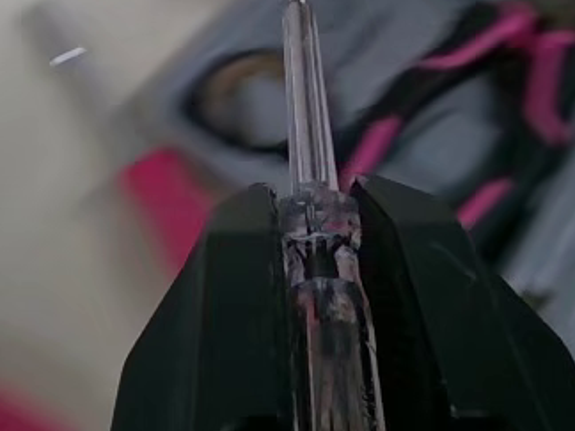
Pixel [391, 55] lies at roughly 9.0 in from the camera.
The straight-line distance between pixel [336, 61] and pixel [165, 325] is 6.7 in.
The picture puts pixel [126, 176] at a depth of 8.0 in.
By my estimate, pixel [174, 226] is 7.6 in from the camera.
